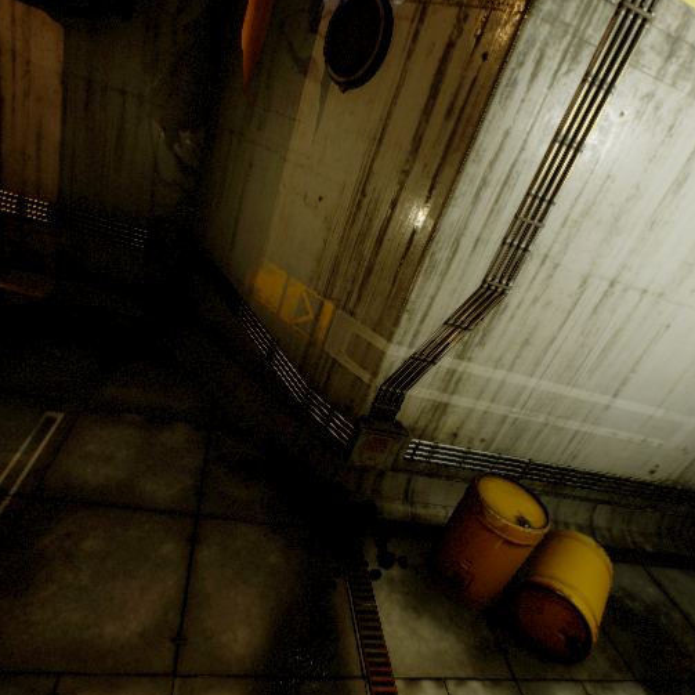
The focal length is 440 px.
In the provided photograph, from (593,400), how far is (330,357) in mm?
3231

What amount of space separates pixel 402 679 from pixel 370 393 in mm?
2613

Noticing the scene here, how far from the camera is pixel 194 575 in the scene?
148 inches

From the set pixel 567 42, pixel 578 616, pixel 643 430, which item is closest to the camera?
pixel 567 42

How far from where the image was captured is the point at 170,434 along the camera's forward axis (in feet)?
17.3

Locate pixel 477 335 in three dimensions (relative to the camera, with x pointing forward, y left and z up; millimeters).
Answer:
(4734, -1357, 117)

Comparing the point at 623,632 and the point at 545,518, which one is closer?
the point at 545,518

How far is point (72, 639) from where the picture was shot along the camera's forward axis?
9.93 ft

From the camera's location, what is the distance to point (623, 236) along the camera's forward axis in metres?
4.52

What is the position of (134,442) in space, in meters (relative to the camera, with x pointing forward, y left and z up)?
(4.95, 2.46, -1.11)

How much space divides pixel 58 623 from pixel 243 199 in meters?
5.03

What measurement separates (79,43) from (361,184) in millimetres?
4362

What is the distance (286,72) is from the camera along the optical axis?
527cm

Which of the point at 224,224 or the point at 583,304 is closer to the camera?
the point at 583,304

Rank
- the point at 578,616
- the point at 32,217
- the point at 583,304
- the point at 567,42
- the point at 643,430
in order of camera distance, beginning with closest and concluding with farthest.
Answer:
1. the point at 567,42
2. the point at 578,616
3. the point at 583,304
4. the point at 643,430
5. the point at 32,217

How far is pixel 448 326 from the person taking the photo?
4593 millimetres

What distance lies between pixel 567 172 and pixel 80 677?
550cm

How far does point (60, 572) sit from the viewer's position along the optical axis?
3403 mm

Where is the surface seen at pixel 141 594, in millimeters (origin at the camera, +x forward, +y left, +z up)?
(3469, 1702, -2042)

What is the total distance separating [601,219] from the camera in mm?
4383

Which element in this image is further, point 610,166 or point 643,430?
point 643,430

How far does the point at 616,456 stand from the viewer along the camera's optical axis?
6.01m

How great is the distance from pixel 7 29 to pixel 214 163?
9.27ft
